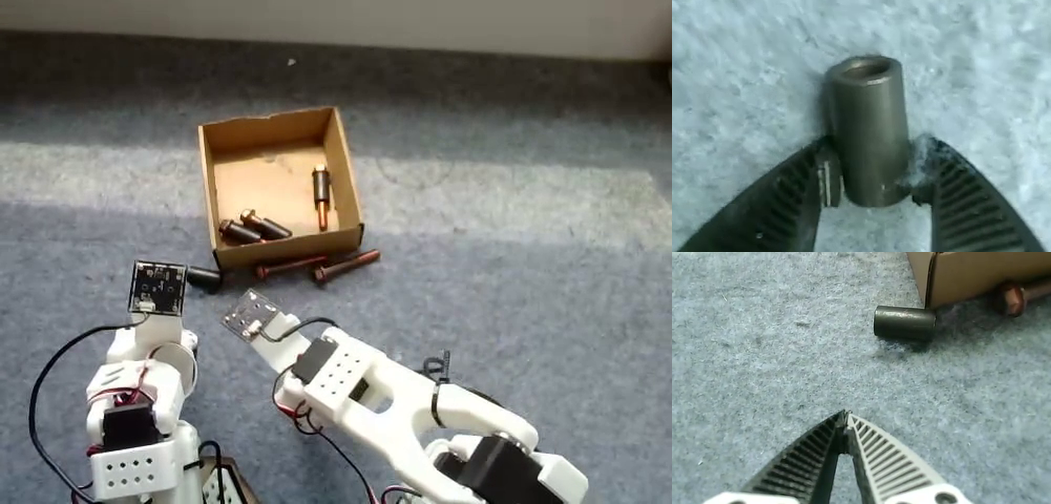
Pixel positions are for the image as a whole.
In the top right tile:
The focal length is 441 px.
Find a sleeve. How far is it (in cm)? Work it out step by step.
Pixel: (867, 129)
Edges: (859, 56), (875, 206)
Size in pixels = √((875 - 859)² + (206 - 56)²) = 151 px
Physical size ≈ 3.8 cm
Depth = focal length × physical size / size in pixels = 441 × 3.8 / 151 = 11.1 cm
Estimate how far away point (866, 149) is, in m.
0.104
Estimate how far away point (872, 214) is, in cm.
12.8
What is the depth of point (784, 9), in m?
0.105
